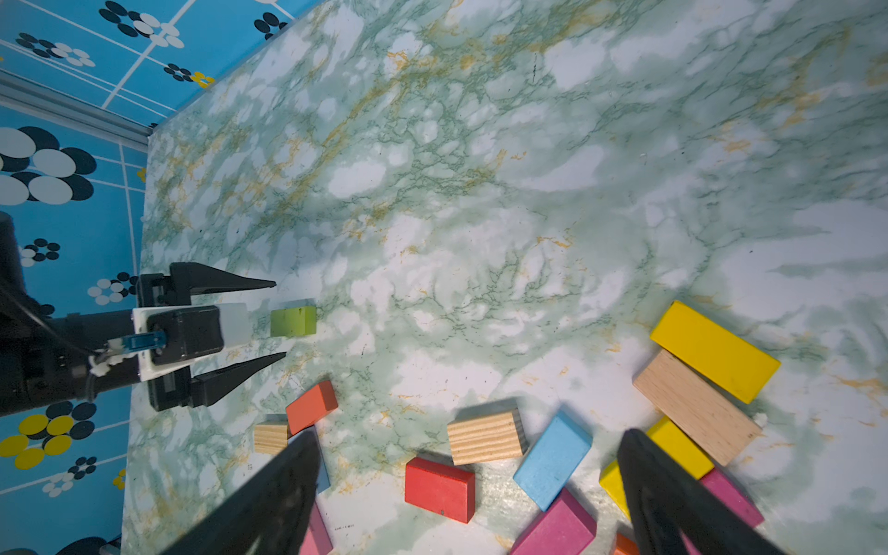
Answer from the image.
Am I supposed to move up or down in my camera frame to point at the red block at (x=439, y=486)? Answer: down
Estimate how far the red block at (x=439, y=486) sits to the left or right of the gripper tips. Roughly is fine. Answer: left 2 centimetres
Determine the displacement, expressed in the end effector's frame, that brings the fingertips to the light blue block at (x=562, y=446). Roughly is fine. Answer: right 7 centimetres, down 11 centimetres and forward 8 centimetres
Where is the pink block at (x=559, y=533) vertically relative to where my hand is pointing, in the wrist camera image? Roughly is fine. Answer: down 15 centimetres
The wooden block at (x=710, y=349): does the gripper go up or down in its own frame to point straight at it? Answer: down
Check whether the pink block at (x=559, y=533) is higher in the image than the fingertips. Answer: no
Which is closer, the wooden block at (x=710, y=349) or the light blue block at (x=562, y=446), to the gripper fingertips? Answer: the light blue block
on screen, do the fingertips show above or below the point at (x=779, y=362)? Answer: below
